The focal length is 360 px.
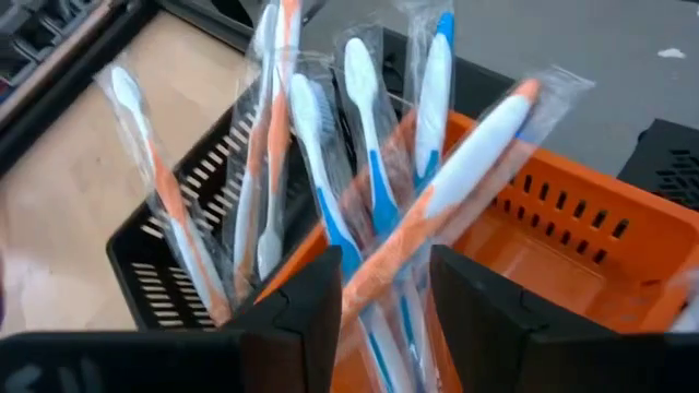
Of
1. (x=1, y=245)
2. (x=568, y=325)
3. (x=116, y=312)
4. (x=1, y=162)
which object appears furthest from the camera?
(x=1, y=162)

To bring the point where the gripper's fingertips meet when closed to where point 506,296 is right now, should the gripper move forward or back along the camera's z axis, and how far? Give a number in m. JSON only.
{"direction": "back", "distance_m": 0.038}

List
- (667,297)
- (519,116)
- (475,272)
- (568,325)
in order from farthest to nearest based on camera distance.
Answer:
1. (519,116)
2. (667,297)
3. (475,272)
4. (568,325)

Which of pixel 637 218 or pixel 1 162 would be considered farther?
pixel 1 162

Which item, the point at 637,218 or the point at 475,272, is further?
the point at 637,218

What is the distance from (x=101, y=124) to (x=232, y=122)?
0.846 feet

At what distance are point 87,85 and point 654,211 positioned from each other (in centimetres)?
54.6

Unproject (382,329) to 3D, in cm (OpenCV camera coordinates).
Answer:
(1.2, 5.1, 13.8)

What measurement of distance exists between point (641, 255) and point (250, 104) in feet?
0.66

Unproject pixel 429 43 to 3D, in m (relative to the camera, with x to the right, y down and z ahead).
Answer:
(0.034, -0.066, 0.150)

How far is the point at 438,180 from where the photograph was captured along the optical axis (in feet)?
0.43

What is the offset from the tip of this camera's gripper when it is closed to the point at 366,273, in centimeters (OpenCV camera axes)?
(-0.5, 1.0, 2.4)

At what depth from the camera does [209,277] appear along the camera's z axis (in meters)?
0.20

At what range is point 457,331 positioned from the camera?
8.6 centimetres

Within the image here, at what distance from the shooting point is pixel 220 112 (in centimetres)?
30.9

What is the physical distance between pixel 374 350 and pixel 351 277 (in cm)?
3.0

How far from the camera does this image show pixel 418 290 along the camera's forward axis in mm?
140

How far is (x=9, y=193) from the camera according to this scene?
1.311ft

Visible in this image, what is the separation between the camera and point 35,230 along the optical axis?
13.73 inches

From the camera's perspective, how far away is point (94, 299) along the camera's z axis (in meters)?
0.28

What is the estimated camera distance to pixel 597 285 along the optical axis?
15.0 cm

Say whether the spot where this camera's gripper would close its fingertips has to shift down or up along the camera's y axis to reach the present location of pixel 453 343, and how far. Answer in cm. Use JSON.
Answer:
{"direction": "down", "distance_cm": 1.8}

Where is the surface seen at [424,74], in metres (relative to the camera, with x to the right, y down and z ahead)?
(0.031, -0.053, 0.150)

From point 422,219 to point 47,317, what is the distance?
332 millimetres

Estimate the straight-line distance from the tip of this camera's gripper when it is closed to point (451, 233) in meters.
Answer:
0.04

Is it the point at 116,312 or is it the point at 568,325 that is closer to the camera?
the point at 568,325
